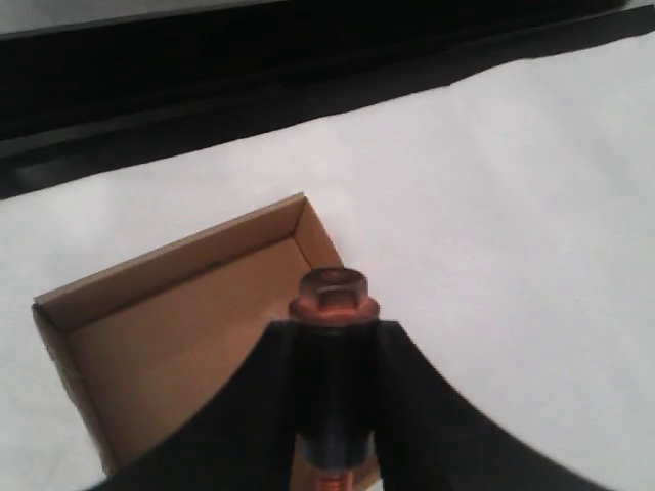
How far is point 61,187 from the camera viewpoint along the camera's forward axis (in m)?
0.309

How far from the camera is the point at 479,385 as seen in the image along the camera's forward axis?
32.9cm

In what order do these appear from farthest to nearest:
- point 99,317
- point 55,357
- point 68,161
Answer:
point 68,161 → point 99,317 → point 55,357

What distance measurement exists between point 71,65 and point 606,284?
40.3 centimetres

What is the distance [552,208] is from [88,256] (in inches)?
13.48

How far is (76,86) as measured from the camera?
0.312m

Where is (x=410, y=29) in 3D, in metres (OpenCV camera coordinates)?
(0.075, -0.178, 0.463)

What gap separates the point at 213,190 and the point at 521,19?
0.382m

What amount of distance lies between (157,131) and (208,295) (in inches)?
4.93

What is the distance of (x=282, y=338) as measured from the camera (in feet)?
0.343

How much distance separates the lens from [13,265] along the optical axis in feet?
0.935

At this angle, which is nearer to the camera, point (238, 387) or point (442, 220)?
point (238, 387)

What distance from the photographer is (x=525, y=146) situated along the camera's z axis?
0.434 metres

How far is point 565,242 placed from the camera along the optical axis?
40.0 centimetres

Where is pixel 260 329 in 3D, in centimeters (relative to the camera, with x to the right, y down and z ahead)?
(-4.1, 6.4, 30.4)

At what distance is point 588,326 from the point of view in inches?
14.62

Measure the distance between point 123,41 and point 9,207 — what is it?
12.2 cm

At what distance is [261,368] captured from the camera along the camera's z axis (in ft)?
0.301

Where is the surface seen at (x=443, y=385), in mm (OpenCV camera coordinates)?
(20, 28, 87)

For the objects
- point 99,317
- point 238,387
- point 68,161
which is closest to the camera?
point 238,387

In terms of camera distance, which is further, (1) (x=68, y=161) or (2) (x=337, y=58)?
(2) (x=337, y=58)

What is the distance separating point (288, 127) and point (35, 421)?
244 millimetres

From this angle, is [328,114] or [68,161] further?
[328,114]
